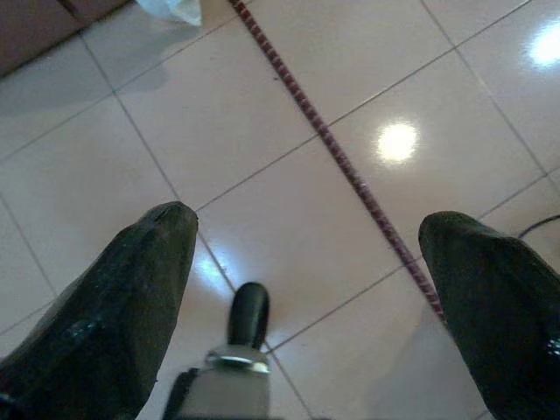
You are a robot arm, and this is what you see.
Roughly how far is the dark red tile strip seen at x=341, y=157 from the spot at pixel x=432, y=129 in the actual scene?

roughly 17.2 cm

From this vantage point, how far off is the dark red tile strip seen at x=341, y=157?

roughly 63.6 cm

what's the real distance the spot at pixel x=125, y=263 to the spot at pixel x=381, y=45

roughly 69.4 cm

